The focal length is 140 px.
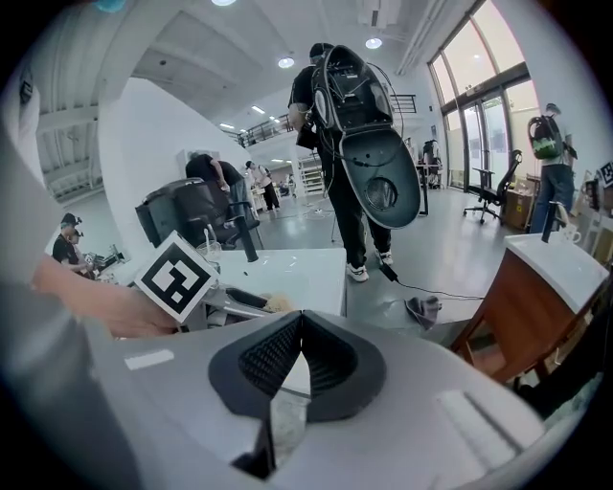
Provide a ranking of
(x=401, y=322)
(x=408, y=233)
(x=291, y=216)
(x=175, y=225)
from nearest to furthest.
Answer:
(x=401, y=322)
(x=175, y=225)
(x=408, y=233)
(x=291, y=216)

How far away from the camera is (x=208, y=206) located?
1.429 metres

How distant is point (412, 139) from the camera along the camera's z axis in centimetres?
414.9

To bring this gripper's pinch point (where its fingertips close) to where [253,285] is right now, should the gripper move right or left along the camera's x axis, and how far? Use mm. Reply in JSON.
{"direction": "left", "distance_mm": 152}

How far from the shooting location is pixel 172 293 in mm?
99

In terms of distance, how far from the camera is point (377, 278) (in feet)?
3.396

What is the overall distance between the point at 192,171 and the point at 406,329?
3.031 meters

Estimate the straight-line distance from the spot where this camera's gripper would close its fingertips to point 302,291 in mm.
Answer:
280

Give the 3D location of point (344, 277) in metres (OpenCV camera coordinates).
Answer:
(0.117, 0.109, 0.389)

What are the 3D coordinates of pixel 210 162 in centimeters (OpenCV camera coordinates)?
(-150.0, -123.8, 196.4)

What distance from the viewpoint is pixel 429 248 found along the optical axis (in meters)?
1.189

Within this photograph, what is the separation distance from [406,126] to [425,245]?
5.838 meters

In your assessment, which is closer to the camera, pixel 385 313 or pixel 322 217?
pixel 385 313

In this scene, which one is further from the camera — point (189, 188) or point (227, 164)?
point (227, 164)

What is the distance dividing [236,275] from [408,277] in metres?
1.168

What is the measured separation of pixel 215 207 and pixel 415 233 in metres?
2.393

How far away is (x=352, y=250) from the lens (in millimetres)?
998

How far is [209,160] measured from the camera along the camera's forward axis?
6.417 feet

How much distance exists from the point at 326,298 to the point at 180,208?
158.2cm

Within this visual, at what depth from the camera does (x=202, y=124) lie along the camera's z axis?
8.436ft

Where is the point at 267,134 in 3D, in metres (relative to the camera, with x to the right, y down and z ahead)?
(-1.651, -4.932, 5.920)

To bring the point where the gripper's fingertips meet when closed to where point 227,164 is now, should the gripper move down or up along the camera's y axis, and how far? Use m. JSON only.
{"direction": "up", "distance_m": 1.466}

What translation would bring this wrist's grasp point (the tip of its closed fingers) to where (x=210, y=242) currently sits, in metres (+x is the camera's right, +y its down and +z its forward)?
(-0.481, -0.030, 0.584)

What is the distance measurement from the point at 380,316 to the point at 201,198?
6.333 feet

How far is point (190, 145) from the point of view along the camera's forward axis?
235.9 cm

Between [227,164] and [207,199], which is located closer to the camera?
[207,199]

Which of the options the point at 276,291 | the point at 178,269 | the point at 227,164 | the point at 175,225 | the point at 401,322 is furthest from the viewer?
the point at 227,164
